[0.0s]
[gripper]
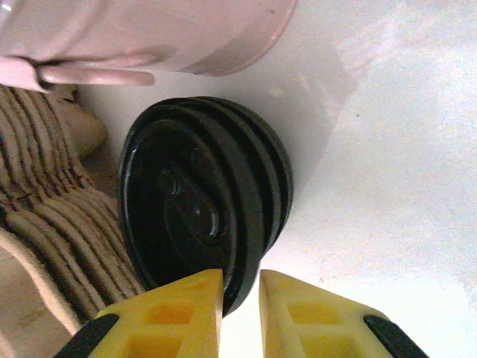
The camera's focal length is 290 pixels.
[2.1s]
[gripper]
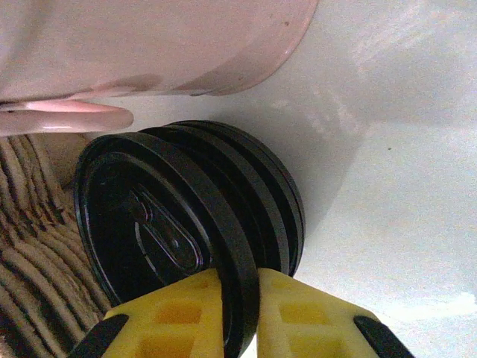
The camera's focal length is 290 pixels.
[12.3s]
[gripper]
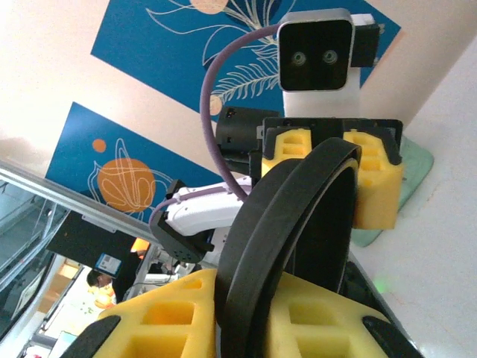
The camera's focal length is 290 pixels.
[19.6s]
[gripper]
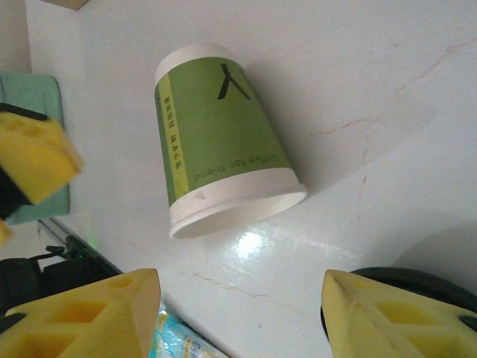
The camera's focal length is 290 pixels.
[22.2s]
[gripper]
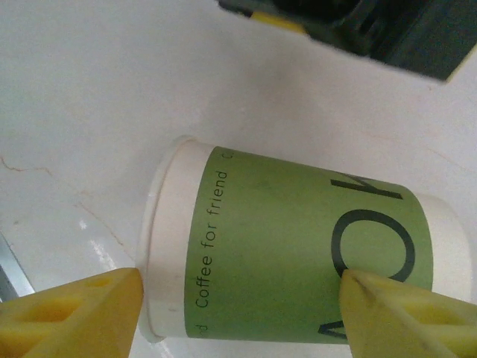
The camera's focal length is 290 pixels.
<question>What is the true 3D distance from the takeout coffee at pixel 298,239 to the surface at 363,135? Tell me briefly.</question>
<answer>Around 126 mm.</answer>
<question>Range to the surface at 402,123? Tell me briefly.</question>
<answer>I'd say 196 mm.</answer>
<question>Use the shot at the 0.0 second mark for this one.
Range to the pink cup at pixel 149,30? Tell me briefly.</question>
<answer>The camera is 77 mm from the pink cup at pixel 149,30.</answer>
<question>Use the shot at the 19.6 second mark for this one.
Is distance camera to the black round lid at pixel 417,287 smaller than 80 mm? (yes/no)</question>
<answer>No.</answer>
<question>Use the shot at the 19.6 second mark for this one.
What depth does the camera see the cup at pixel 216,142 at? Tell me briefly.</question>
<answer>It's roughly 156 mm from the lens.</answer>
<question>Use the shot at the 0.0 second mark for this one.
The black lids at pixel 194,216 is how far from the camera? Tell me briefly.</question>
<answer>Looks like 128 mm.</answer>
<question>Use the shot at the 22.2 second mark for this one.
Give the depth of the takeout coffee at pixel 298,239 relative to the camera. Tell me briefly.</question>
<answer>Its depth is about 95 mm.</answer>
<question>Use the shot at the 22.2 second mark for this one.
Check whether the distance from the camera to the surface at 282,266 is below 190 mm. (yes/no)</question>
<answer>Yes.</answer>
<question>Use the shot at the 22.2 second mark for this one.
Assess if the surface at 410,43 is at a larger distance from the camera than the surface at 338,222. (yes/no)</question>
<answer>No.</answer>
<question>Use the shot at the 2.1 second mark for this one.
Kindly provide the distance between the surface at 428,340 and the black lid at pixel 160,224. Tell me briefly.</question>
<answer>About 122 mm.</answer>
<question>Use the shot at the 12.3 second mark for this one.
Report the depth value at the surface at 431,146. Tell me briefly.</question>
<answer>Maybe 611 mm.</answer>
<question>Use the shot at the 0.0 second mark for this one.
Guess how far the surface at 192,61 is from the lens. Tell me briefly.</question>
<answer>About 109 mm from the camera.</answer>
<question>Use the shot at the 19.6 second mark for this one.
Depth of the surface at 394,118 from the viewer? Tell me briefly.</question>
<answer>The depth is 158 mm.</answer>
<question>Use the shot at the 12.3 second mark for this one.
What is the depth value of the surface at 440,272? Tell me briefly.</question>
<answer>Depth: 471 mm.</answer>
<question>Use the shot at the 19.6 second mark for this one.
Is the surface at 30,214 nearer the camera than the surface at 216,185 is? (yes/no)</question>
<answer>No.</answer>
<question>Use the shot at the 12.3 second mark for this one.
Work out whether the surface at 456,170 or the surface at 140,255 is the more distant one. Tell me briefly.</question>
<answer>The surface at 140,255 is the farther one.</answer>
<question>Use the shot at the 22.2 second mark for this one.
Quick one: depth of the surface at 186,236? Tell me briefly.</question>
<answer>94 mm from the camera.</answer>
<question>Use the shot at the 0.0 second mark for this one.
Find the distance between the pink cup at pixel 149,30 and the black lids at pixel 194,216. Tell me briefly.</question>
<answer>Around 76 mm, point to point.</answer>
